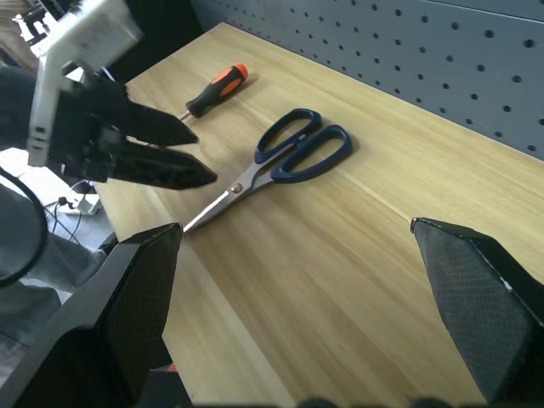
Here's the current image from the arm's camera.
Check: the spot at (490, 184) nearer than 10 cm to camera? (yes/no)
no
